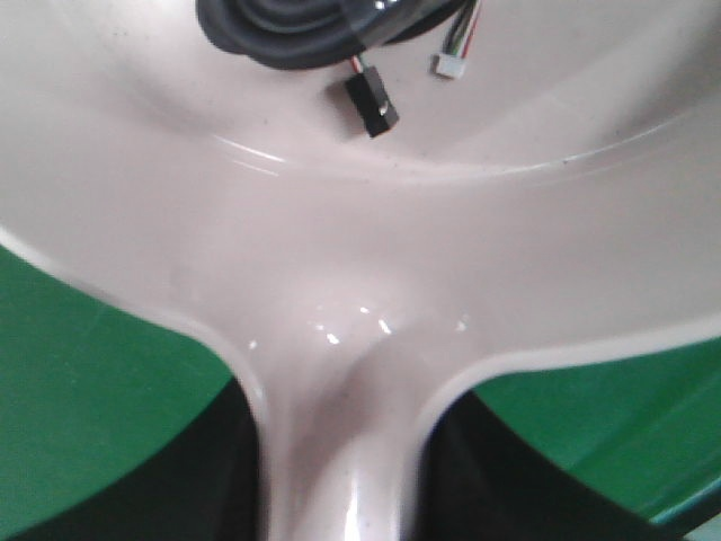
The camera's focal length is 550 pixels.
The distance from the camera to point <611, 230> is 12 centimetres.
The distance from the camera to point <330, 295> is 12 centimetres.
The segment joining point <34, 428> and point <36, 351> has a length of 6 centimetres.
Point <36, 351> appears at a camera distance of 25 centimetres.
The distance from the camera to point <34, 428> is 28 centimetres.
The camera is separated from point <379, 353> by 11 centimetres.
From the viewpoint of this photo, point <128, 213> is 13 centimetres away.
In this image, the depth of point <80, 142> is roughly 14 centimetres.
